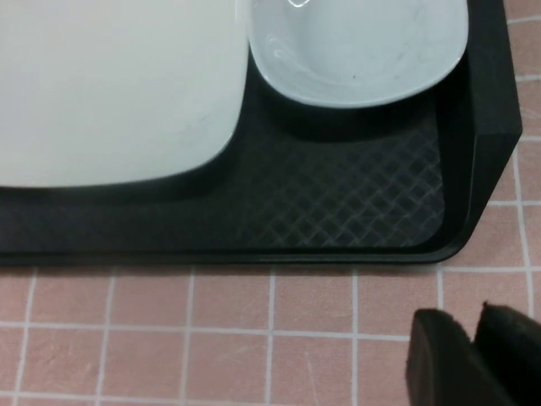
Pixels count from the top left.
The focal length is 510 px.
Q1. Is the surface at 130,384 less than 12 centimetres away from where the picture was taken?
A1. no

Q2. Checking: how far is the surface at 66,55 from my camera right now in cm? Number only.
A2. 34.8

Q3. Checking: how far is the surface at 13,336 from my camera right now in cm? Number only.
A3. 30.7

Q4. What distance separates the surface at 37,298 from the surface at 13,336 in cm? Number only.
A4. 2.5

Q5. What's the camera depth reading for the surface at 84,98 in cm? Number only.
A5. 33.7

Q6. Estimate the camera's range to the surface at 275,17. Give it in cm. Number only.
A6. 32.9

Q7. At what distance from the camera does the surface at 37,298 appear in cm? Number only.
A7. 31.3

